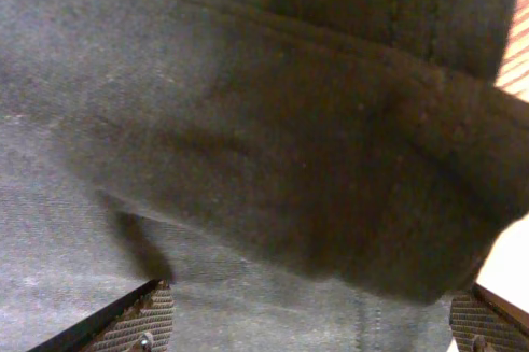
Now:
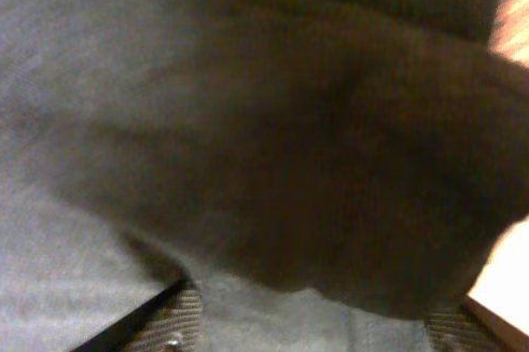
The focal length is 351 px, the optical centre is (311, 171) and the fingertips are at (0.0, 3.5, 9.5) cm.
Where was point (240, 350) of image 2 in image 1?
[255, 342]
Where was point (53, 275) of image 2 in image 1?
[89, 269]
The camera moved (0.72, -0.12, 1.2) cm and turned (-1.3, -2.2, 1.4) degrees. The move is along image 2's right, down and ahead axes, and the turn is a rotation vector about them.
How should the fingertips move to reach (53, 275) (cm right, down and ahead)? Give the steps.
Same point in image 1: (89, 269)
Lens distortion: small
Corrected for the turn = (89, 269) rotated by (1.3, 2.2, -1.4) degrees = (111, 263)
Shift in x = 111 - 53 = 58 px
Pixels from centre = 111 - 311 = -200 px
Depth = (focal length * move right - pixels from centre * move ahead) / shift = (351 * 0.72 - (-200) * 1.2) / 58 = (252.72 - (-240)) / 58 = 492.72 / 58 = 8.5 cm
Right of the camera = (x - centre x) * depth / focal length = (53 - 311) * 8.5 / 351 = -6.2 cm
Down from the camera = (y - centre y) * depth / focal length = (275 - 171) * 8.5 / 351 = 2.5 cm
Offset = (right, down, depth) - fingertips = (-6.2, 2.5, 8.5) - (0.0, 3.5, 9.5) = (-6.2, -1.0, -1.0) cm
If I closed now, would that point be between the fingertips? no
